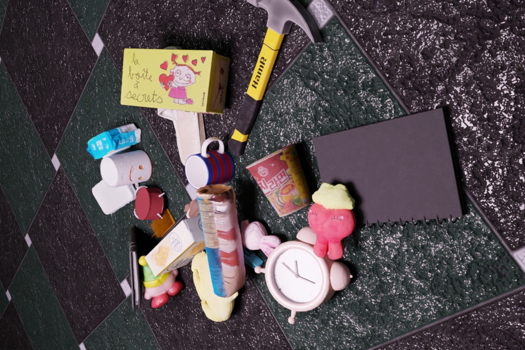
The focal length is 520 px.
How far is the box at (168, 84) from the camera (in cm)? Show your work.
Edges: (121, 75), (227, 83)
Real span ≈ 21.7 cm
Apparent span = √((227 - 121)² + (83 - 75)²) = 106 px
Distance from the camera = focal length × real span / apparent span = 520 × 21.7 / 106 = 106.5 cm
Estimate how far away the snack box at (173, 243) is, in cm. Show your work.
Edges: (147, 263), (199, 217)
Real span ≈ 16.1 cm
Apparent span = √((199 - 147)² + (263 - 217)²) = 69 px
Distance from the camera = focal length × real span / apparent span = 520 × 16.1 / 69 = 121.3 cm
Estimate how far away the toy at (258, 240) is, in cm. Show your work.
Edges: (240, 223), (273, 250)
Real span ≈ 8.6 cm
Apparent span = √((273 - 240)² + (250 - 223)²) = 43 px
Distance from the camera = focal length × real span / apparent span = 520 × 8.6 / 43 = 104.0 cm
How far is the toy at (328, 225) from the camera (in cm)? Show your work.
Edges: (331, 184), (331, 260)
Real span ≈ 13.0 cm
Apparent span = 260 - 184 = 76 px
Distance from the camera = focal length × real span / apparent span = 520 × 13.0 / 76 = 88.9 cm
